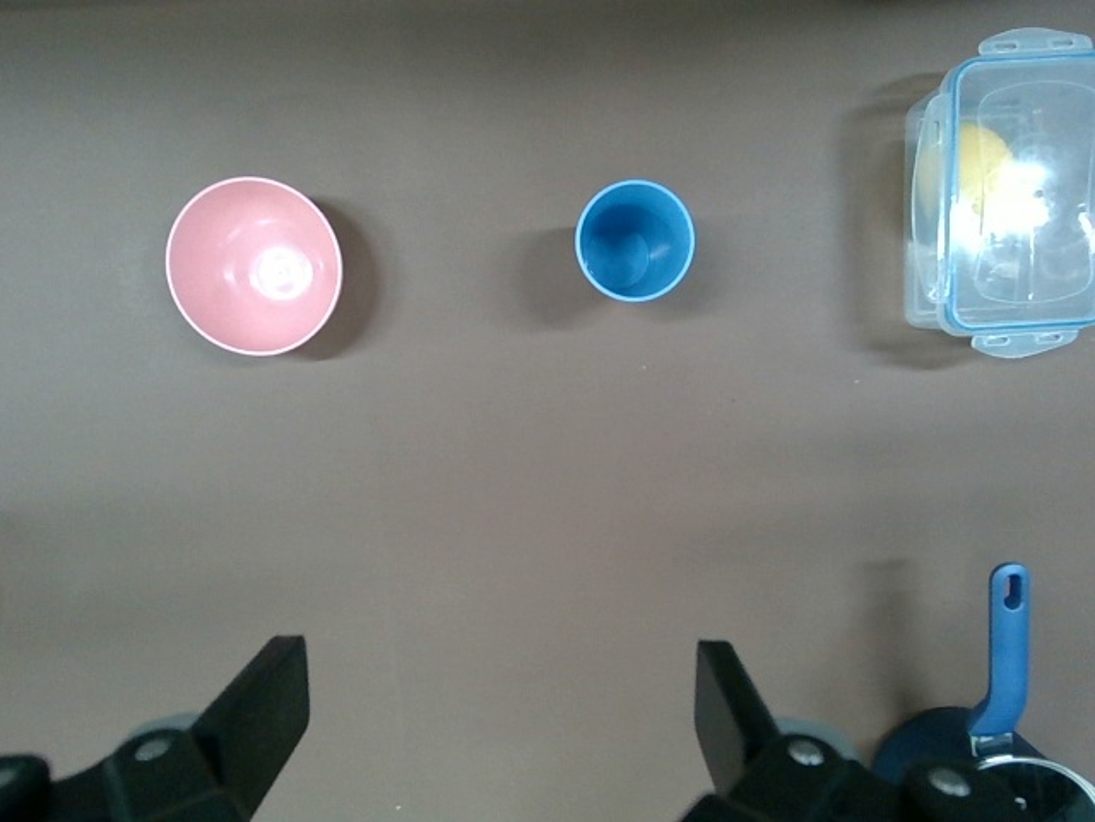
- For my lab report, what is the width of the bowl located at [252, 249]? A rough figure will do.
- 131 mm
- Please tell me the depth of the bowl located at [252, 249] as seen from the camera. A rough figure will do.
- 547 mm
